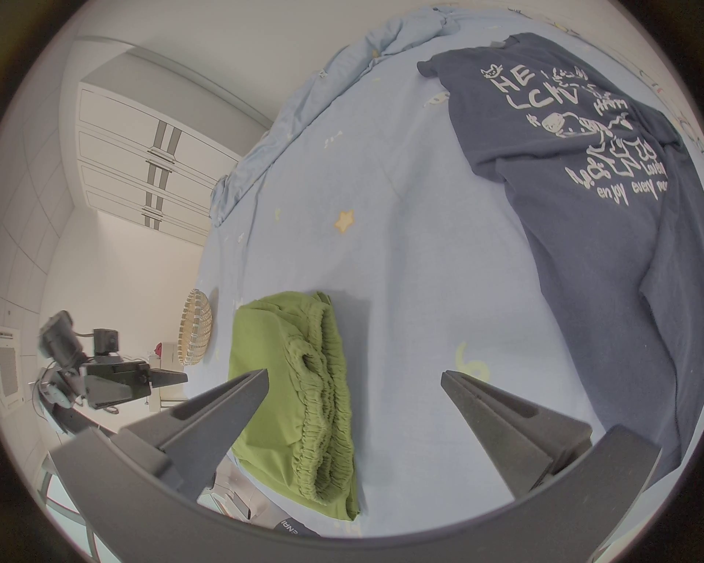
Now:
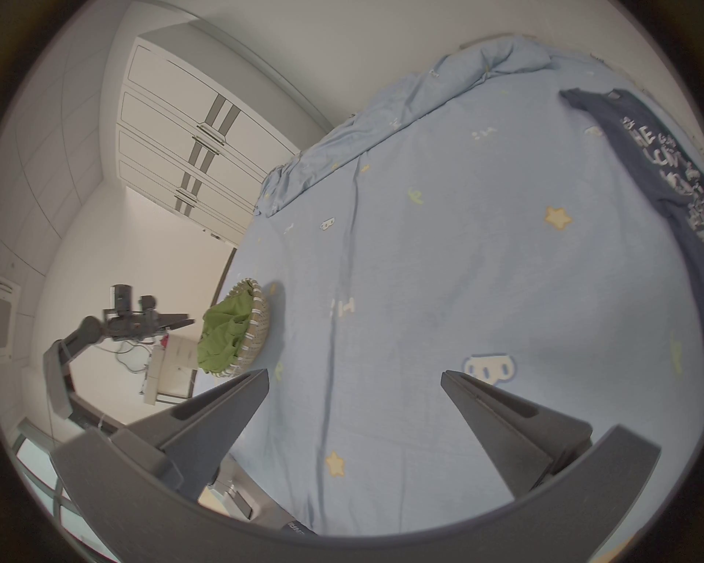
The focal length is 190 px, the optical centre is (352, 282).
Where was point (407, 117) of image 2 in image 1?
[297, 127]
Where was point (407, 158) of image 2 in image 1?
[285, 174]
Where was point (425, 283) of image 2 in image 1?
[265, 286]
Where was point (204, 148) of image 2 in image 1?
[158, 169]
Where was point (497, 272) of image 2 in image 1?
[293, 277]
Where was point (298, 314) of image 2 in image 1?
[222, 312]
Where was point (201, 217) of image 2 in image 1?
[169, 229]
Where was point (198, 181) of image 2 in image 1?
[160, 198]
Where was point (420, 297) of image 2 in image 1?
[262, 296]
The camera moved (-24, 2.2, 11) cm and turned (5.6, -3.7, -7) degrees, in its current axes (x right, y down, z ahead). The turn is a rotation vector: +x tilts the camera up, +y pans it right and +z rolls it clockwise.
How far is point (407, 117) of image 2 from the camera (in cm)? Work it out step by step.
Match in image 1: (297, 127)
Lens distortion: too large to triangulate
Depth: about 43.3 cm
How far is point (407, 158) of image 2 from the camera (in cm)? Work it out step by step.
Match in image 1: (285, 174)
Lens distortion: too large to triangulate
Depth: about 37.6 cm
